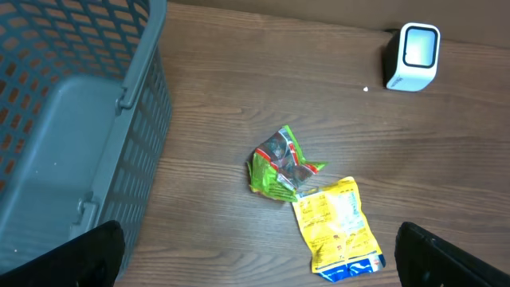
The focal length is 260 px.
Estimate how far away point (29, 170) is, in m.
0.453
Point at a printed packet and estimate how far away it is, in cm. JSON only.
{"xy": [339, 237], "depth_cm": 47.8}
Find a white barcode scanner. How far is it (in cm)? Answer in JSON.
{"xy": [411, 51], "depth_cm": 54.6}
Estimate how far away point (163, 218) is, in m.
0.477
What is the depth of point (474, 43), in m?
0.658
